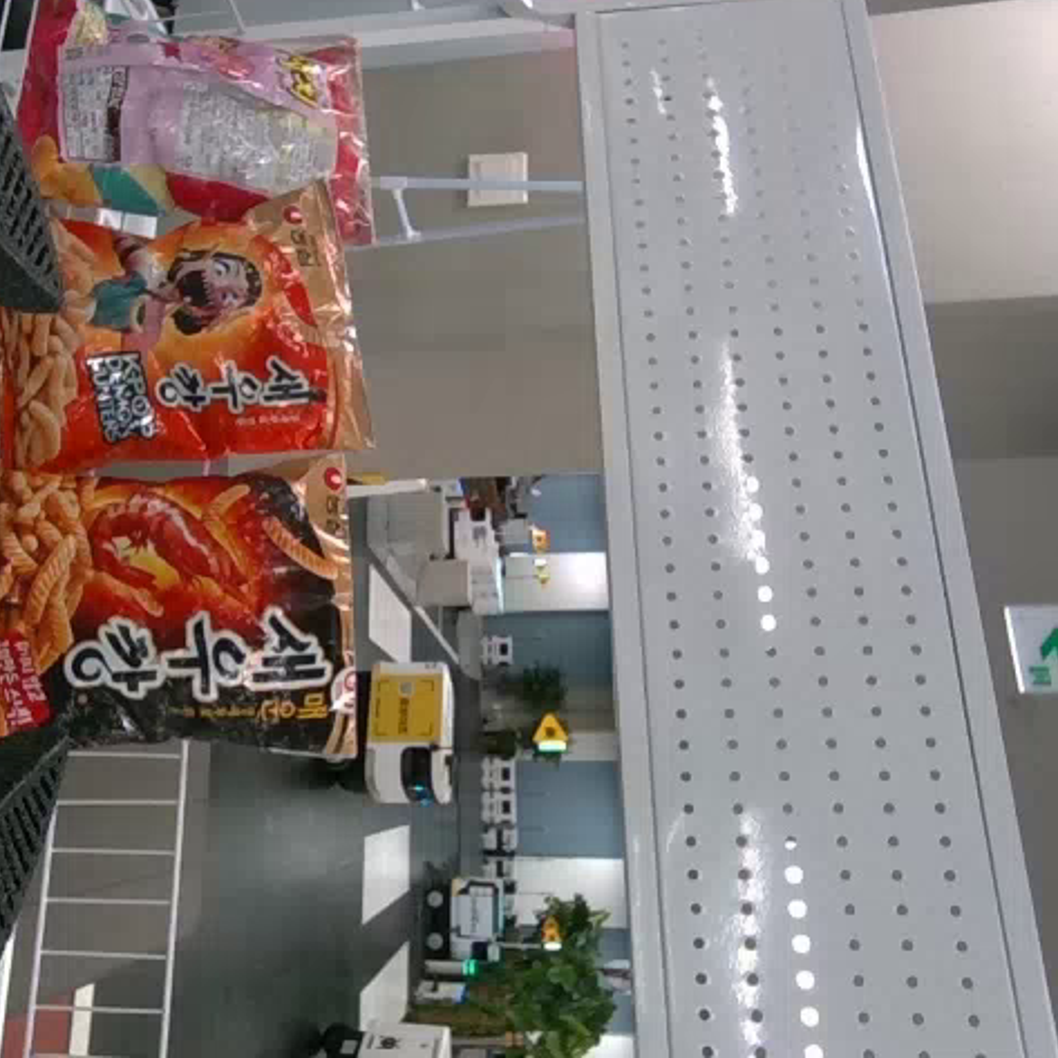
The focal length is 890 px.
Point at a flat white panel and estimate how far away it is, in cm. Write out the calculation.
Pixel: (779, 544)
Opposite edges: (609, 566), (958, 509)
Size in pixels = sqrt((958 - 609)^2 + (566 - 509)^2) = 354 px
Real size ≈ 19.6 cm
Distance from the camera = focal length * real size / size in pixels = 890 * 19.6 / 354 = 49.3 cm
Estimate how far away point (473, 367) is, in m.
1.792
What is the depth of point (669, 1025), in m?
0.426
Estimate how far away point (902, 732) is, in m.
0.454
